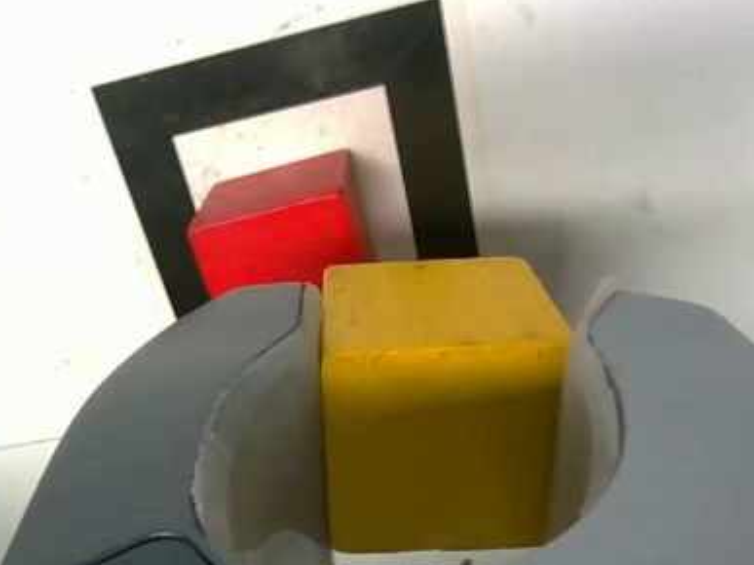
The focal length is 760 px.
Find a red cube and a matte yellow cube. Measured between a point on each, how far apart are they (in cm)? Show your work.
Red cube: pixel (277, 225), depth ≈ 18.6 cm
Matte yellow cube: pixel (482, 419), depth ≈ 11.4 cm
Gap across the image ≈ 5.4 cm
Depth gap = 18.6 − 11.4 = 7.2 cm
Distance = √(gap across the image² + depth gap²) = √(5.4² + 7.2²) = 9.0 cm
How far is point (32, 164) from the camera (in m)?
0.223
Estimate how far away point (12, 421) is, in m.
0.271
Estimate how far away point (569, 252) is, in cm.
22.8
